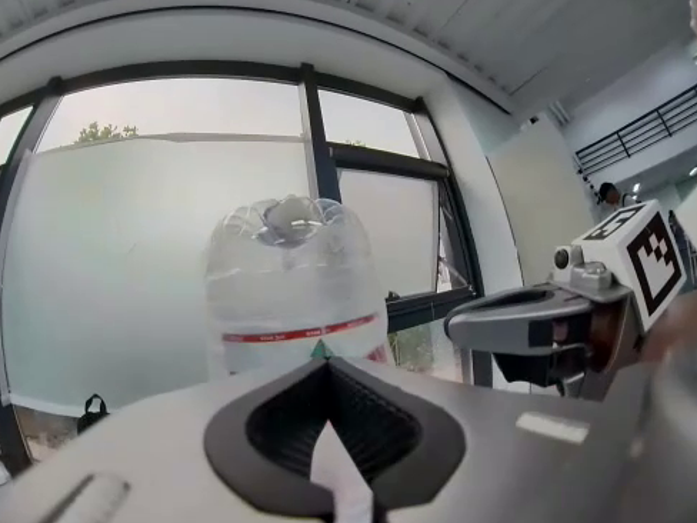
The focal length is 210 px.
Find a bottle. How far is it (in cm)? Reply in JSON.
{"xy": [289, 292], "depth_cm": 21.4}
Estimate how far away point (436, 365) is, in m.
1.145
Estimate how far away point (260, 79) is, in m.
1.085
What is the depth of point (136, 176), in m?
0.747
